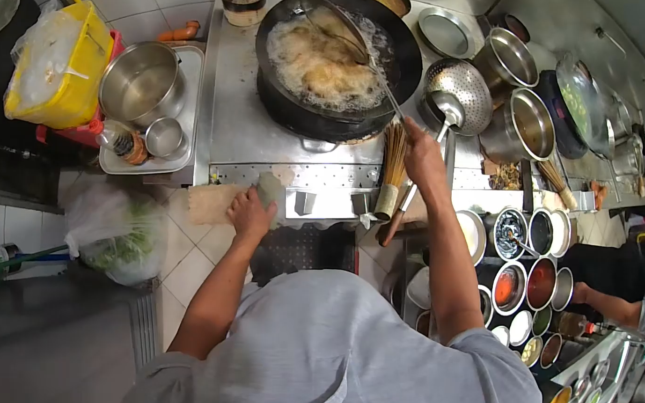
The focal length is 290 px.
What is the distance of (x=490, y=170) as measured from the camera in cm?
87.2

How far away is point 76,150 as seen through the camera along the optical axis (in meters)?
1.185

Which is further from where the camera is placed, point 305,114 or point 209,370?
point 305,114

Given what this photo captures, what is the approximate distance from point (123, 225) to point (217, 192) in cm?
65.5

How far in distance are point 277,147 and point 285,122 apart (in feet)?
0.244

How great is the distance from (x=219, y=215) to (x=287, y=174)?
0.218 meters

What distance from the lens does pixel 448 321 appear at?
0.433 metres

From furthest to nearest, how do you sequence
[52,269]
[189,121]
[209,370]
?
[52,269], [189,121], [209,370]

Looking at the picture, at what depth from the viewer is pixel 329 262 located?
4.656ft

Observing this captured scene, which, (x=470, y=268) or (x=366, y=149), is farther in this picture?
(x=366, y=149)

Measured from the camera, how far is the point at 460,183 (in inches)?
33.81

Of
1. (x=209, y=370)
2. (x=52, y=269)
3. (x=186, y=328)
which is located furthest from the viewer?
(x=52, y=269)

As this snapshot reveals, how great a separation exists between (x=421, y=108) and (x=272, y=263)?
1008mm

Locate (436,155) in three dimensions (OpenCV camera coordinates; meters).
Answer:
(0.196, -0.076, 0.457)

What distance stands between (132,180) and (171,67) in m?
0.782

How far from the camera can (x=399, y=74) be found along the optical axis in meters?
0.720

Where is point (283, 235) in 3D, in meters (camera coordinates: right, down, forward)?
(-0.192, 0.172, 1.429)

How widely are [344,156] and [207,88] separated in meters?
0.458

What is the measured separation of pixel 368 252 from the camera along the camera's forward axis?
1515 millimetres

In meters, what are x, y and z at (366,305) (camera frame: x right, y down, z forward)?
(0.064, 0.143, 0.378)

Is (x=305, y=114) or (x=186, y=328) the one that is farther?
(x=305, y=114)

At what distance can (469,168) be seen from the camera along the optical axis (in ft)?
2.843

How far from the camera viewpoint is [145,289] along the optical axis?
3.922ft
